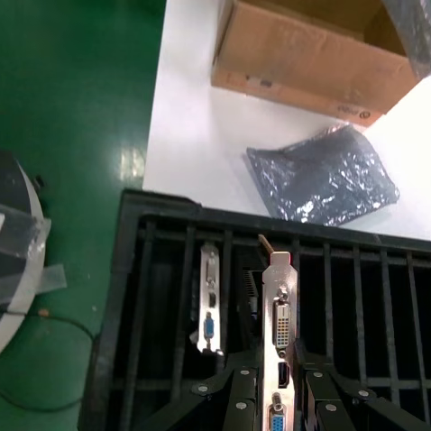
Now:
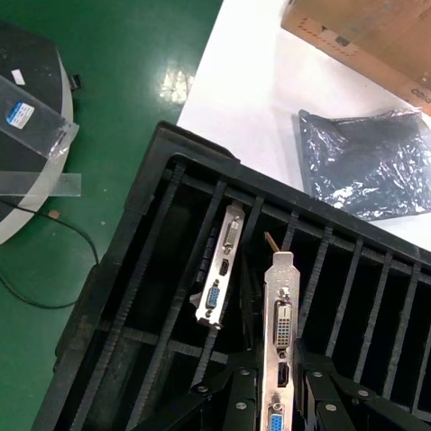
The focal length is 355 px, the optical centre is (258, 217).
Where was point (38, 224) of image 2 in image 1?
[30, 328]
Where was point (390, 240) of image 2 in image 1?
[352, 235]
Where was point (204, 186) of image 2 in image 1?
[176, 235]
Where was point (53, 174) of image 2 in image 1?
[35, 272]
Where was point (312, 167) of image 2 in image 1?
[271, 194]
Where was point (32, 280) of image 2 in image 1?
[34, 386]
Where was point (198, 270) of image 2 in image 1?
[190, 309]
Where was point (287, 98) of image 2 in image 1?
[233, 142]
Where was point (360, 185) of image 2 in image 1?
[318, 198]
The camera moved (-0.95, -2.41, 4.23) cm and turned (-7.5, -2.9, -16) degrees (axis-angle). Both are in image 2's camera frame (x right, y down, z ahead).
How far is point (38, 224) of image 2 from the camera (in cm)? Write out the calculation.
Match in image 1: (30, 328)
Lens distortion: small
Corrected for the turn = (30, 328) rotated by (7.5, 2.9, 16) degrees = (44, 216)
Disparity in y = 216 - 224 = -8 px, too small to triangulate
Depth by eye ≈ 103.4 cm
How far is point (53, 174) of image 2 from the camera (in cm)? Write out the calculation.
Match in image 1: (35, 272)
Lens distortion: small
Corrected for the turn = (35, 272) rotated by (7.5, 2.9, 16) degrees = (59, 166)
Disparity in y = 166 - 174 = -8 px, too small to triangulate
Depth by eye ≈ 80.7 cm
